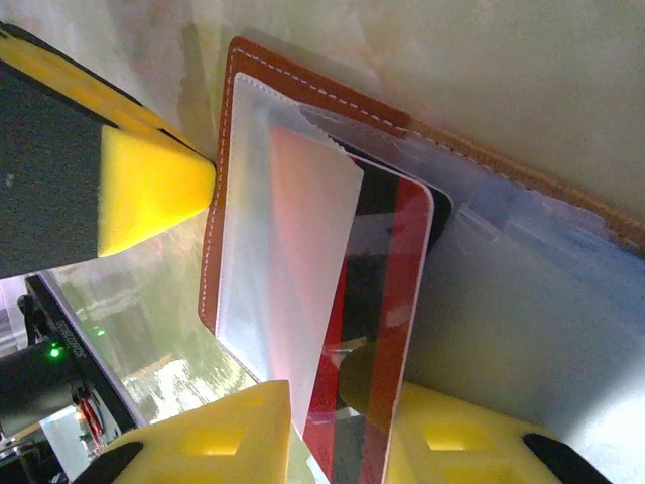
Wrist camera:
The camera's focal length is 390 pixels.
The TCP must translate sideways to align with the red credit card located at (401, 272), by 1.2cm to the right.
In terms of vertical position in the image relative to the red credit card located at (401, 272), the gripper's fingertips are further down.
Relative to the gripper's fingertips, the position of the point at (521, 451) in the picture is lower.
